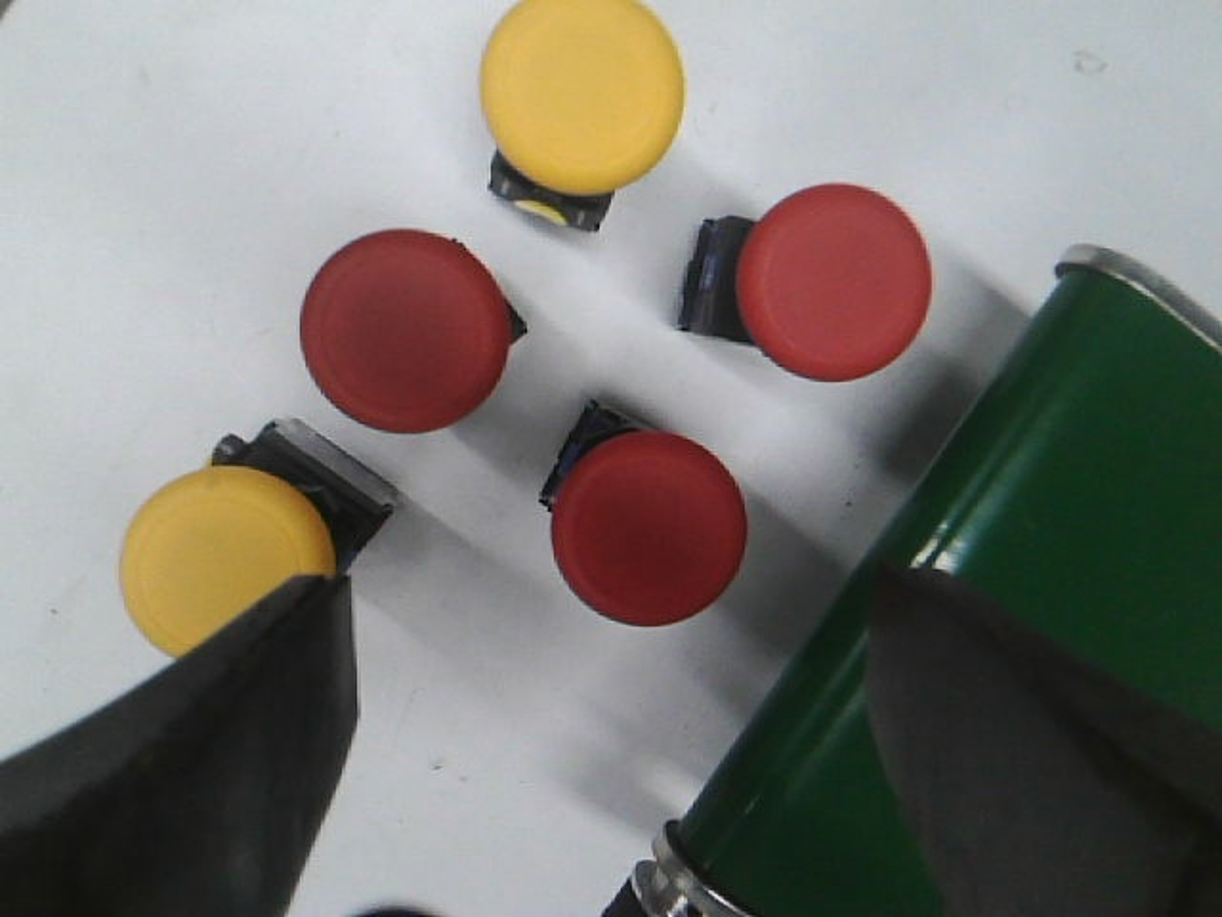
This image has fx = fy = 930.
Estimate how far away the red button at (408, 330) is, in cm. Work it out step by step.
Physical span ≈ 3.8 cm
Opposite edges: (302, 330), (508, 330)
Span in the image = 508 - 302 = 206 px
Distance = focal length * physical span / span in the image = 930 * 3.8 / 206 = 17.2 cm
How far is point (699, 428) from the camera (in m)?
0.257
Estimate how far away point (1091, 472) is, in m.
0.194
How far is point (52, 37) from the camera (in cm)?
23.4
